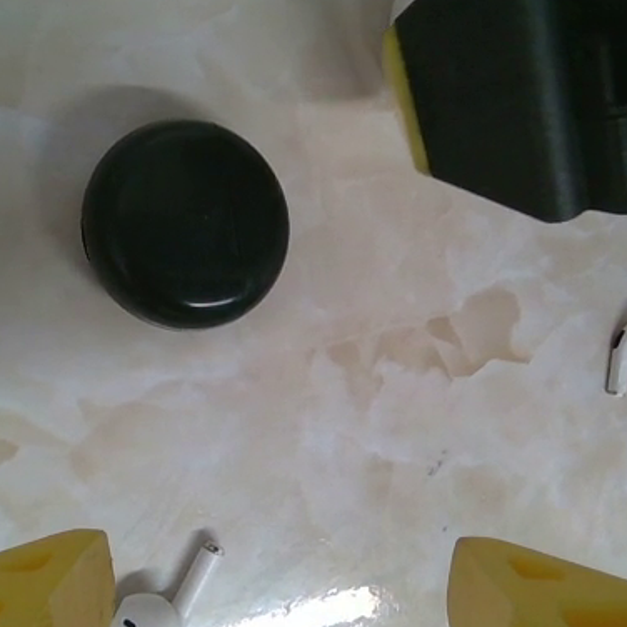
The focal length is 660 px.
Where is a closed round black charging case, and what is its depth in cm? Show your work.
Pixel: (185, 225)
Endpoints: (80, 224), (289, 224)
Span in pixels = 289 − 80 = 209 px
True span ≈ 4.9 cm
Depth = focal length × true span ÷ span in pixels = 660 × 4.9 ÷ 209 = 15.5 cm
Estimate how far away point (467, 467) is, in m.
0.212
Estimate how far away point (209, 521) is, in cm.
17.1
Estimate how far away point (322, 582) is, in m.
0.187
